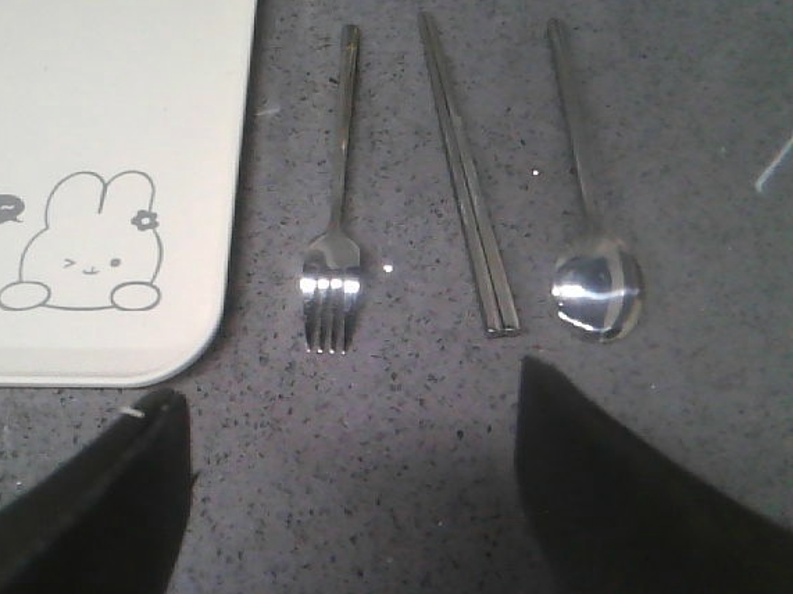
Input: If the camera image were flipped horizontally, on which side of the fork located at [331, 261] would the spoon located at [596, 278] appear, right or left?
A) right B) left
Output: B
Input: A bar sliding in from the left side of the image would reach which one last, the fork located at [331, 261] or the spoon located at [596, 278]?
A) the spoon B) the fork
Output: A
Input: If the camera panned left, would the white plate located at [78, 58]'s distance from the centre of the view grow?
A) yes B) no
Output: B
